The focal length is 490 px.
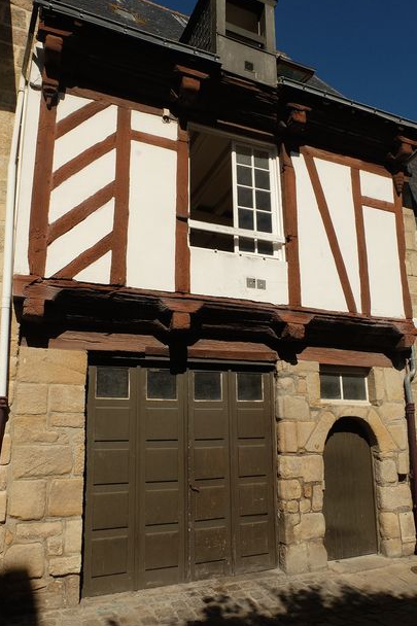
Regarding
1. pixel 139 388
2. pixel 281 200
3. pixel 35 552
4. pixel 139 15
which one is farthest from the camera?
pixel 139 15

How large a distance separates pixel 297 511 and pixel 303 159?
14.0 feet

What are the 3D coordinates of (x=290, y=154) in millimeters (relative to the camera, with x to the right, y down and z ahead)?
(1044, -1995, 6198)

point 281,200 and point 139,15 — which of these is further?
point 139,15

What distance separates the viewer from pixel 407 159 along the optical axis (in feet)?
22.3

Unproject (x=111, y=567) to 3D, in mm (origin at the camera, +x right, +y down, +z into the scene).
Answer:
(-929, 2448, 4598)

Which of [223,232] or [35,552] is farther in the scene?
[223,232]

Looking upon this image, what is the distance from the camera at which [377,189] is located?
668 centimetres

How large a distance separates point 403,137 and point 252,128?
7.16 ft

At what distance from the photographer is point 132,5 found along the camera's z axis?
333 inches

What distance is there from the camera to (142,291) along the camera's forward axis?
5.00 metres

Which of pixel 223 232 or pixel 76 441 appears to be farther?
pixel 223 232

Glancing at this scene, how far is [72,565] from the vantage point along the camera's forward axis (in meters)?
4.33

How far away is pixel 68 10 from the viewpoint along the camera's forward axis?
5.04m

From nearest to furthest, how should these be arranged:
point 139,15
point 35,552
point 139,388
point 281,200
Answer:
point 35,552, point 139,388, point 281,200, point 139,15

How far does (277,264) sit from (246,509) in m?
2.81

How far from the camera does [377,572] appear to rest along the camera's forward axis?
205 inches

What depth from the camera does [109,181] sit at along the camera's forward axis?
5257 mm

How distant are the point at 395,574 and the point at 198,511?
2.31 meters

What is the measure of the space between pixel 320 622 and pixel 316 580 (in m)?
1.01

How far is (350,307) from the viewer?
5.99m

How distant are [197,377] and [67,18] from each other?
3.89m

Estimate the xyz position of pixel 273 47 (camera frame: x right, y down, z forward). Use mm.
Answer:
(840, -3416, 6383)
